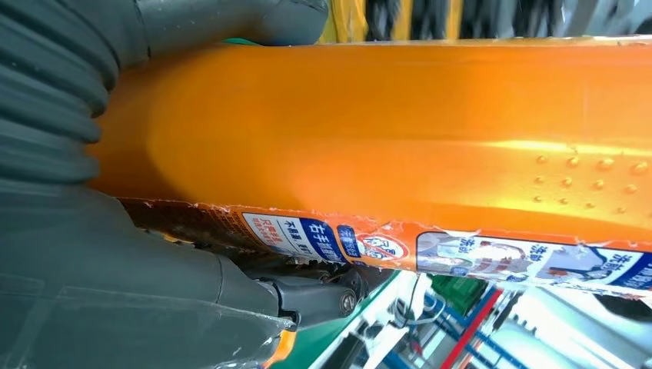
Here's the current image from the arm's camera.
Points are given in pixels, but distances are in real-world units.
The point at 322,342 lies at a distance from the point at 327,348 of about four centimetres.
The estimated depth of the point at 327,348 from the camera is seventy-three centimetres.
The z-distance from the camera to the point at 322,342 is sixty-nine centimetres.
